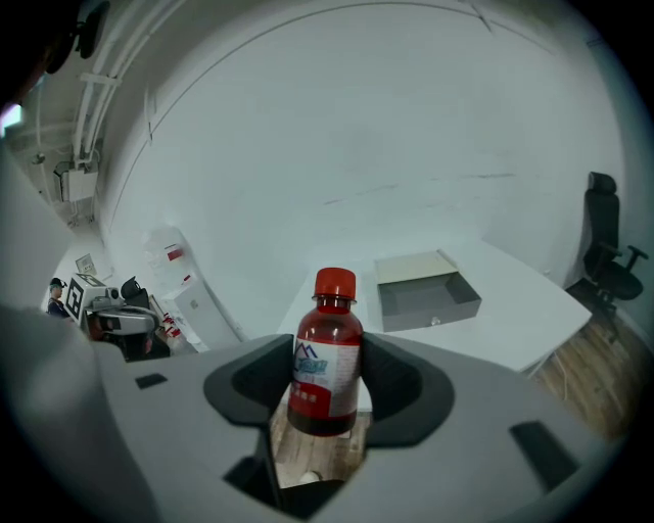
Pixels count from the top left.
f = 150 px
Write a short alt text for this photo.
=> A wrist-camera view of a gripper holding a red-capped bottle in a white room with a table and an office chair.
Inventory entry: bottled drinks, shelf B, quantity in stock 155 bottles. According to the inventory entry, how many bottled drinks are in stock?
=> 155 bottles
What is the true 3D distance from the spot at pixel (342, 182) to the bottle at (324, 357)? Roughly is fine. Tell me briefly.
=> About 596 mm apart.
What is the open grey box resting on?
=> The open grey box is on the white table.
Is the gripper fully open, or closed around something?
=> Closed around something
